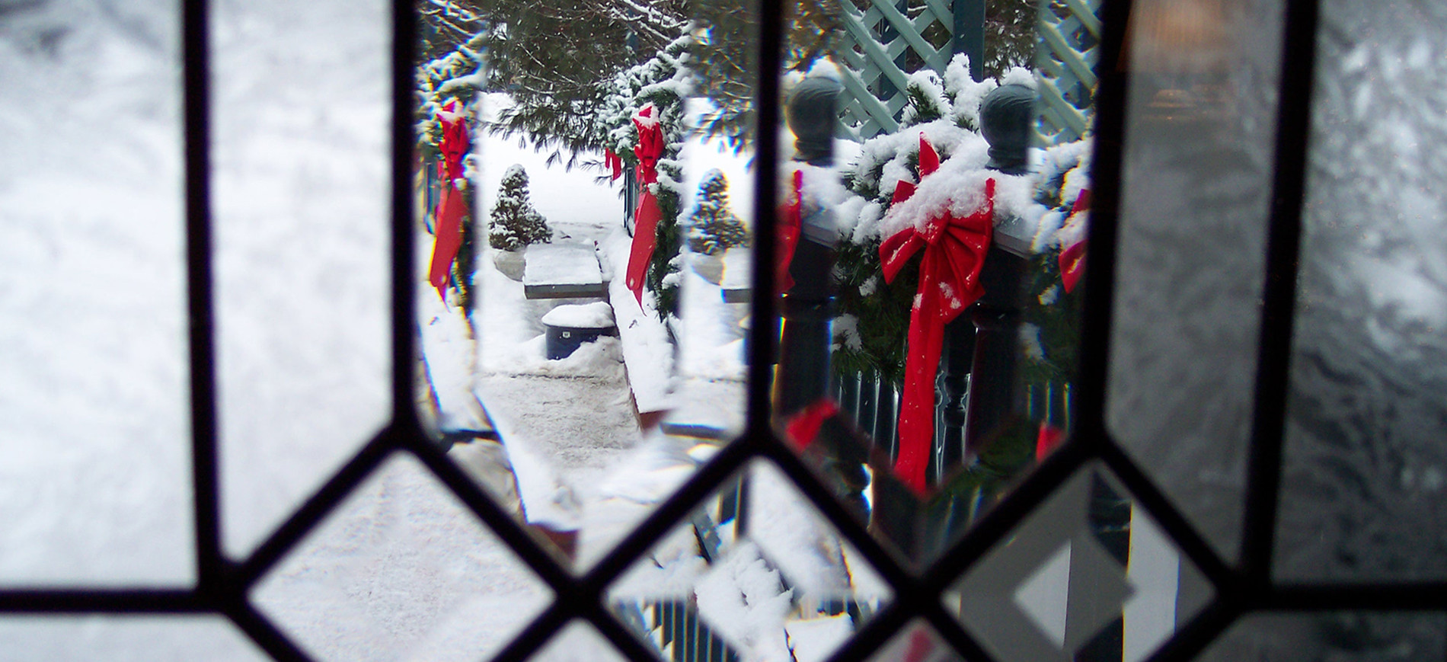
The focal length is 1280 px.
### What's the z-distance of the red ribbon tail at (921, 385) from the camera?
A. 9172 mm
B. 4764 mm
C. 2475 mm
C. 2475 mm

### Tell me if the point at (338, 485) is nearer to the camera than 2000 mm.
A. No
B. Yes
B. Yes

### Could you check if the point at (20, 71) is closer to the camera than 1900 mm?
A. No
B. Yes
B. Yes

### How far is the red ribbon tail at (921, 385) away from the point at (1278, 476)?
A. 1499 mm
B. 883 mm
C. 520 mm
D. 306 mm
A. 1499 mm

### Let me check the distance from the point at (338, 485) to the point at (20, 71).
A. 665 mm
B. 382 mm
B. 382 mm

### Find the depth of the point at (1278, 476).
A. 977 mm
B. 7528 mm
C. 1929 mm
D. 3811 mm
A. 977 mm

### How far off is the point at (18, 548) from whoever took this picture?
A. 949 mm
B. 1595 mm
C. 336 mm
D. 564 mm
A. 949 mm

